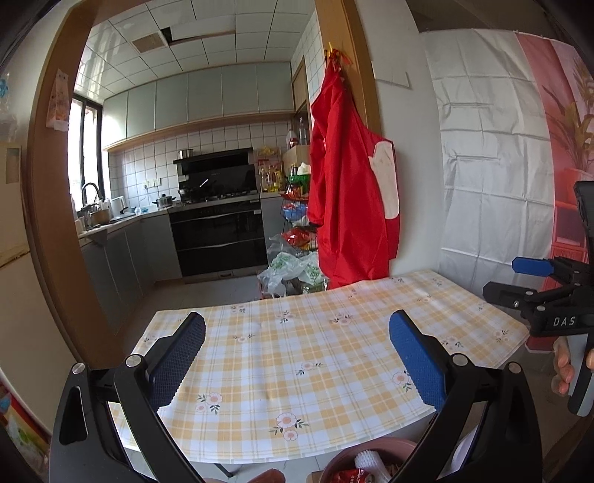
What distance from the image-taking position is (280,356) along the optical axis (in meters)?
0.552

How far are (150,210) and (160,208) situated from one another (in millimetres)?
117

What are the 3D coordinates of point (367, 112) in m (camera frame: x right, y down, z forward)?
(0.263, -0.493, 0.702)

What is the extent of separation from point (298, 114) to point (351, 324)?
2.165m

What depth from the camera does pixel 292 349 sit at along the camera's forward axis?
1.887ft

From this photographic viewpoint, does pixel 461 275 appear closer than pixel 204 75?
Yes

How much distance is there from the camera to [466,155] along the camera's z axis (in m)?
0.718

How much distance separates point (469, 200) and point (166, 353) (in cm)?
109.4

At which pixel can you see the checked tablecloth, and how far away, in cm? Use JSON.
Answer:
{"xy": [316, 357], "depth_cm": 53.6}

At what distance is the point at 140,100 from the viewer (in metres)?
1.699

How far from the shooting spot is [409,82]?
69.1 centimetres

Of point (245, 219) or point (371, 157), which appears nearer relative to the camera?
point (371, 157)

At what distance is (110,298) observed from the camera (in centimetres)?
118.4

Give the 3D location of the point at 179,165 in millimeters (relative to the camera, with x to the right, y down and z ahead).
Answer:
(-1297, -910, 2221)

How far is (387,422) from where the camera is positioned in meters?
0.319

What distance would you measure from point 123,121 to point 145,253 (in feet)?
5.102

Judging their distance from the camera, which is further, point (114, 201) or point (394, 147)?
point (114, 201)

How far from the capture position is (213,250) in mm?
2150
